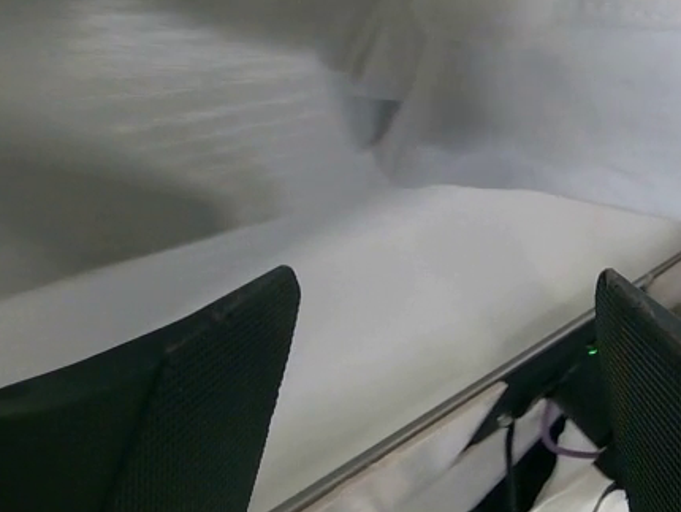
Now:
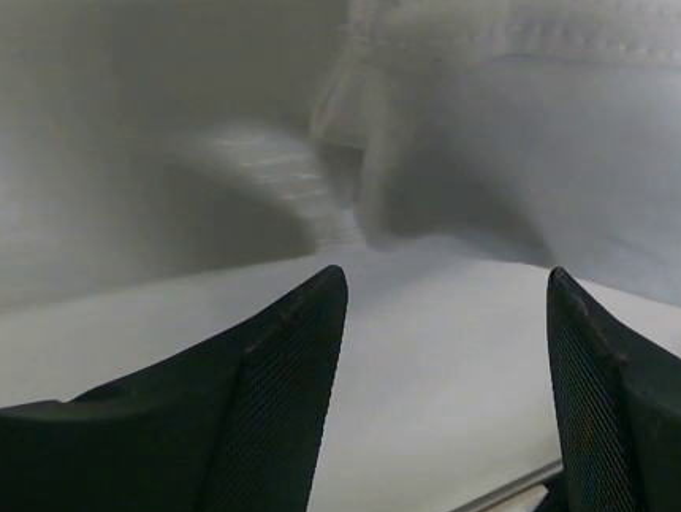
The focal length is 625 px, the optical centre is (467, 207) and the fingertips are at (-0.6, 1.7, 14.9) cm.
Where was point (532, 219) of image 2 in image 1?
[549, 155]
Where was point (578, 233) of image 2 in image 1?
[586, 165]
